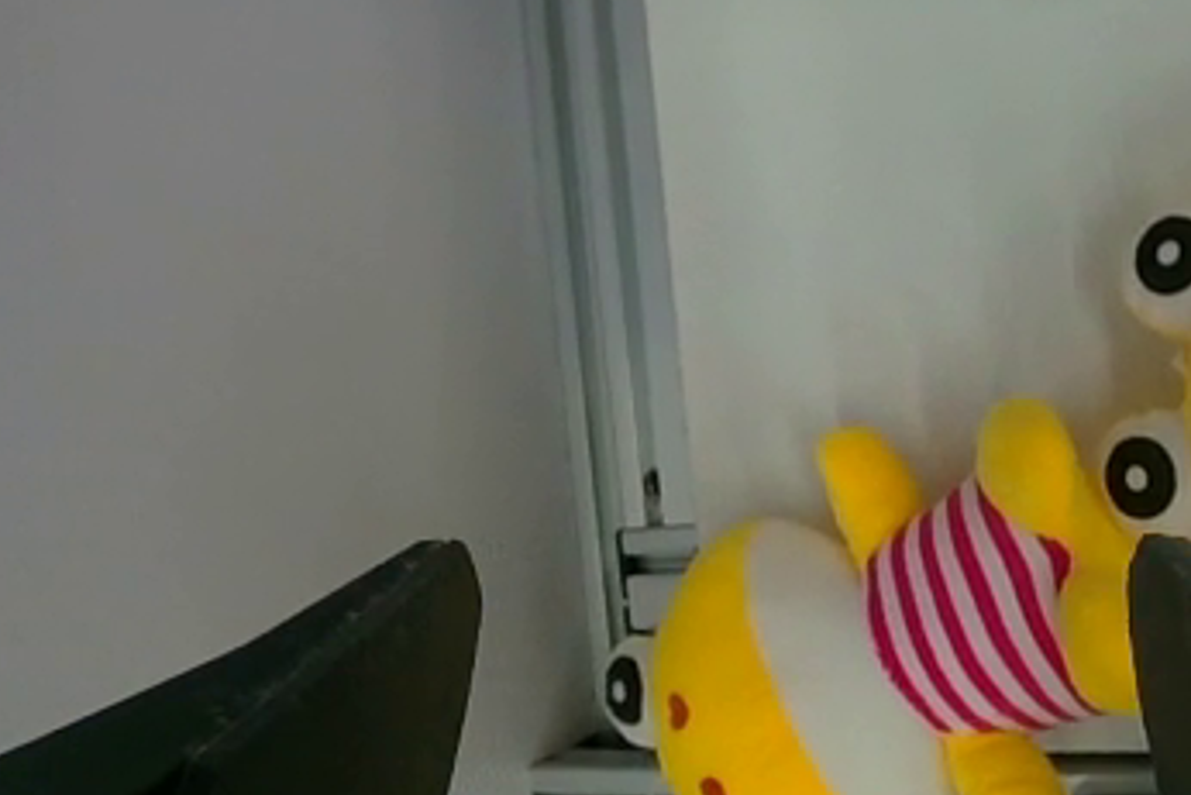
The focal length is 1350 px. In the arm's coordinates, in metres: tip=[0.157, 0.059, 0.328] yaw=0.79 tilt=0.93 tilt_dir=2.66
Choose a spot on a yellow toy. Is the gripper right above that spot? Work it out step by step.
Yellow toy: pixel (845, 693)
Spot straight below the gripper: (1143, 470)
Offset right in the image ≈ -0.087 m
Offset up in the image ≈ -0.069 m
Image right, in the arm's axes = (cos(yaw), sin(yaw)) = (cos(0.79), sin(0.79)) = (0.704, 0.710)
Image up, in the arm's axes = (-sin(yaw), cos(yaw)) = (-0.710, 0.704)
Move = offset right × image right + offset up × image up = -0.087 × (0.704, 0.710) + (-0.069) × (-0.710, 0.704) = (-0.012, -0.110) m
Goal = tip + move = (0.157, 0.059) + (-0.012, -0.110) = (0.145, -0.051) m
Distance to move = √((-0.012)² + (-0.110)²) = 0.111 m
Lined up (within 0.02 m)? 0.111 ≥ 0.02, so no
